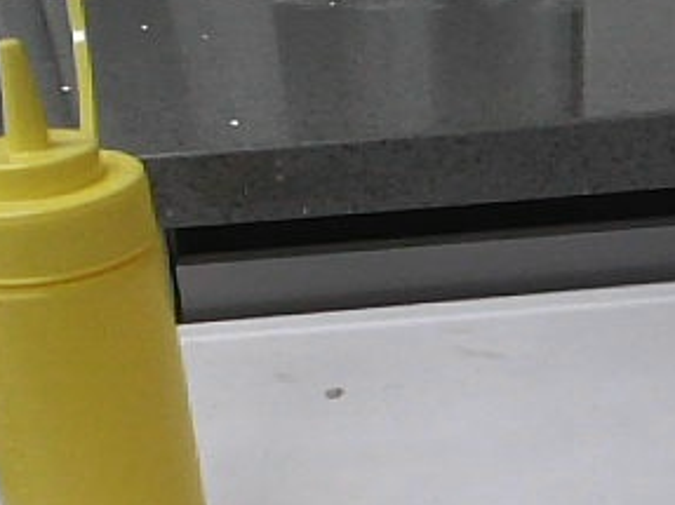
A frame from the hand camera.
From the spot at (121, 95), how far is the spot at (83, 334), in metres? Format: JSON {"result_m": 0.40}
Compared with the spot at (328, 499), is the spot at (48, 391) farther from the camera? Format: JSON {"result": false}
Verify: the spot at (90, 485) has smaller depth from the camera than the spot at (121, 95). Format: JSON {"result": true}
